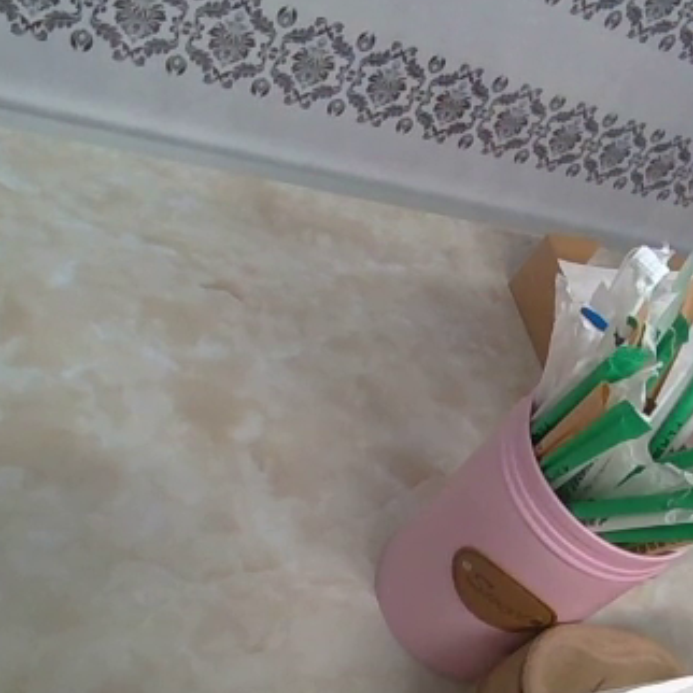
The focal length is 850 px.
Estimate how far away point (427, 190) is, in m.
0.726
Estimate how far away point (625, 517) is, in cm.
33.8
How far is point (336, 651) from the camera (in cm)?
44.4
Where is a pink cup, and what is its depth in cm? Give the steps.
Pixel: (493, 567)
Opposite edges: (439, 496), (561, 621)
Size in pixels = √((561 − 439)² + (621 − 496)²) = 175 px
Actual size ≈ 8.5 cm
Depth = focal length × actual size / size in pixels = 850 × 8.5 / 175 = 41.3 cm
